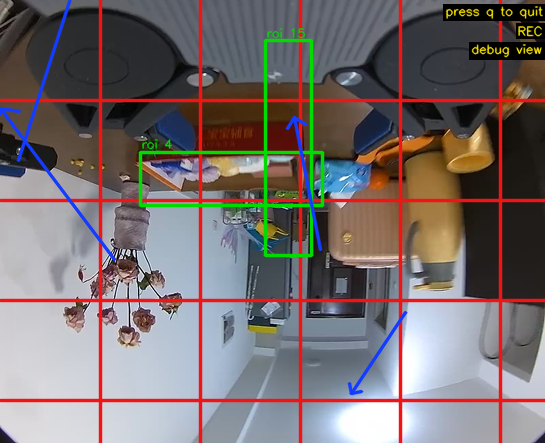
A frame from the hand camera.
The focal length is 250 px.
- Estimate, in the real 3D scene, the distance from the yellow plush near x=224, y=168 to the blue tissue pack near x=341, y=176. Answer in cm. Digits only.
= 27.0
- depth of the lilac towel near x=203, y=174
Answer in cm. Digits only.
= 61.2
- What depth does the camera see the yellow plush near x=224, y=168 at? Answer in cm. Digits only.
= 52.3
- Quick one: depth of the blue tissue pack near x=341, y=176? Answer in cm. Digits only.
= 57.9
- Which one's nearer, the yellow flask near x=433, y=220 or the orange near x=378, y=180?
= yellow flask
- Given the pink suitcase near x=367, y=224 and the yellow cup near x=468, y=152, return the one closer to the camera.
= yellow cup
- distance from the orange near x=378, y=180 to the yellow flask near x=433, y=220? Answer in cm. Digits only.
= 18.7
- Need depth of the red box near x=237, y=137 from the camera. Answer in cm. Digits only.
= 43.0
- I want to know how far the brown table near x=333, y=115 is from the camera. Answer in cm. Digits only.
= 40.2
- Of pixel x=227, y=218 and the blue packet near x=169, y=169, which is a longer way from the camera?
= pixel x=227, y=218
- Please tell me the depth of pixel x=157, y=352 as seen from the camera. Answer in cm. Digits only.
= 120.0
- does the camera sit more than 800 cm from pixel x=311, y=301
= No
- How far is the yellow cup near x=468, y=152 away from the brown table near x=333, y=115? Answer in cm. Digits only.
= 24.2
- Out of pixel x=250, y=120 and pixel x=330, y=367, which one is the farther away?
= pixel x=330, y=367
